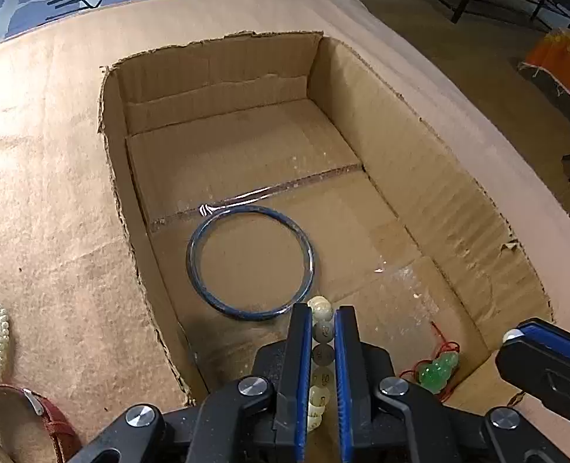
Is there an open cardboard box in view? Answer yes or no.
yes
